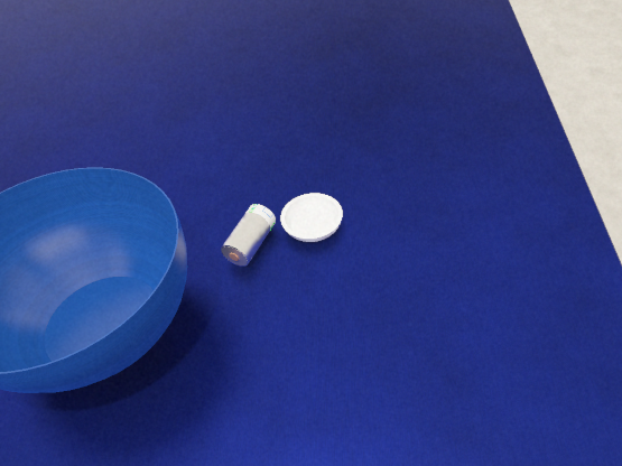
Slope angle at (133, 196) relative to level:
79°
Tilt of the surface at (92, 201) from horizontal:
75°
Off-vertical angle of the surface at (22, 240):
23°
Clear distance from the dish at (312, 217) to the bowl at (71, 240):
9.1 cm
